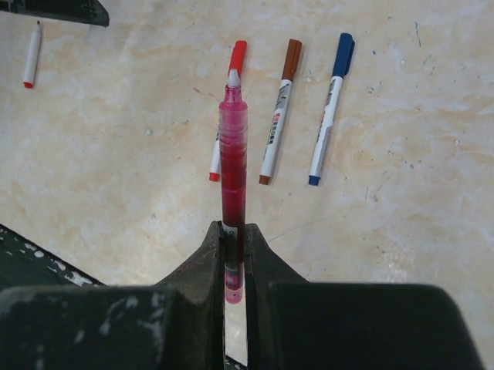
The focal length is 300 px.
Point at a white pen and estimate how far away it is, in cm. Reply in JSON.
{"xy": [32, 62], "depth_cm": 36.9}
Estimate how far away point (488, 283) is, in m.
0.23
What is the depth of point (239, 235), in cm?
12.7
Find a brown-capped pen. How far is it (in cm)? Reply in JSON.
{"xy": [294, 50], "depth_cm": 28.1}
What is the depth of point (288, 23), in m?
0.30
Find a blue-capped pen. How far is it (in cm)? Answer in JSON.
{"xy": [345, 46], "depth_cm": 27.1}
